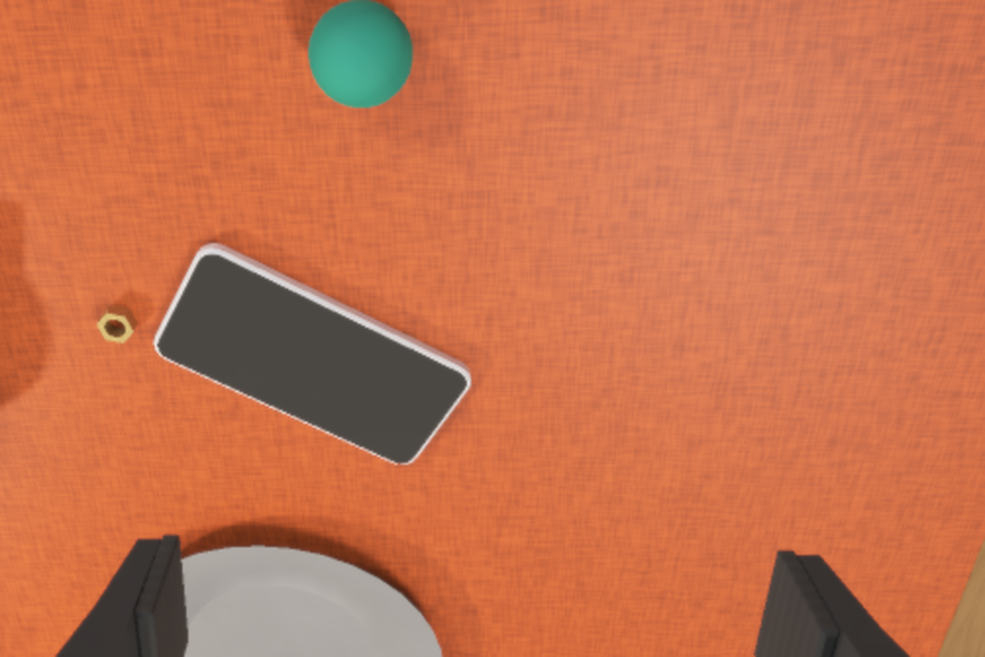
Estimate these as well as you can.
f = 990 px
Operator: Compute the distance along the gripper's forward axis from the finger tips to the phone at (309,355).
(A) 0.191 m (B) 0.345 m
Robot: (B)
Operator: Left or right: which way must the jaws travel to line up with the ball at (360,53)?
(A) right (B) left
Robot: (B)
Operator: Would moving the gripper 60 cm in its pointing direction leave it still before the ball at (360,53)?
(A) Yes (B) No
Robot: (B)
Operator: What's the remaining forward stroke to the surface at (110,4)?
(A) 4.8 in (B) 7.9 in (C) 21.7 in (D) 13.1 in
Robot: (D)
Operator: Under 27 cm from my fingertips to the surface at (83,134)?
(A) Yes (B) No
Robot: (B)
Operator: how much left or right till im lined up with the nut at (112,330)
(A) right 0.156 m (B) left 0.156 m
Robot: (B)
